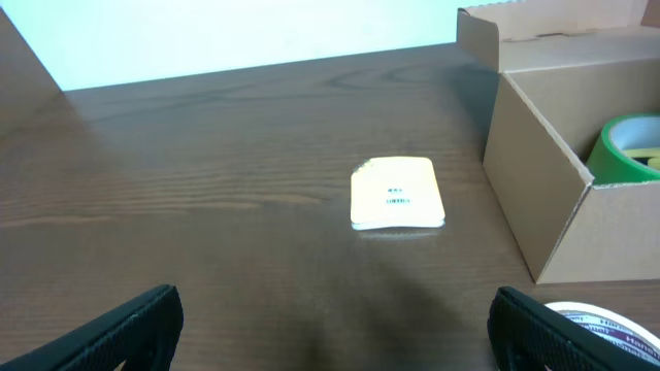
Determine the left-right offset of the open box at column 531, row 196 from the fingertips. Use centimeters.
right by 13.8

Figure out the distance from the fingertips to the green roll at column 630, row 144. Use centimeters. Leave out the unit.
32.7

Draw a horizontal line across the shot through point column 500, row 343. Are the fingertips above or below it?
above

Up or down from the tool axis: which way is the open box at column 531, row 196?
down

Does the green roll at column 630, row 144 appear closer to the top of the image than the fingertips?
yes

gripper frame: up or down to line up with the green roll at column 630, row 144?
down

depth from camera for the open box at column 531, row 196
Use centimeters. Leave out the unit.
23.1

